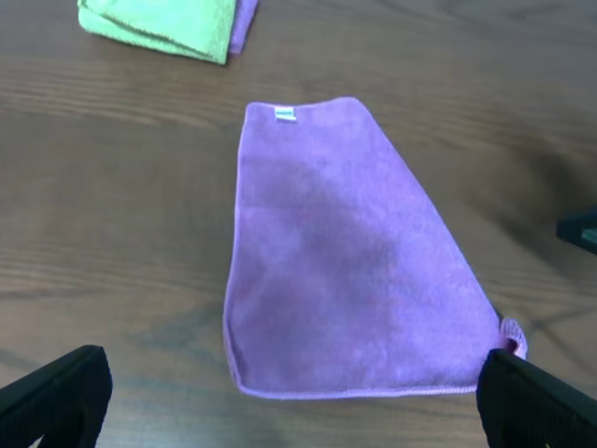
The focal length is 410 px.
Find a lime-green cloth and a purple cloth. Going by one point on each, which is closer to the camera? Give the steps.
Lime-green cloth: pixel (178, 26), depth ≈ 42.3 cm
Purple cloth: pixel (360, 317), depth ≈ 35.0 cm
Depths: 35.0 < 42.3
Closer to the camera: purple cloth
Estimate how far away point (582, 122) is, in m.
0.489
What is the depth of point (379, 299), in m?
0.357
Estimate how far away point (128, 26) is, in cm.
41.9
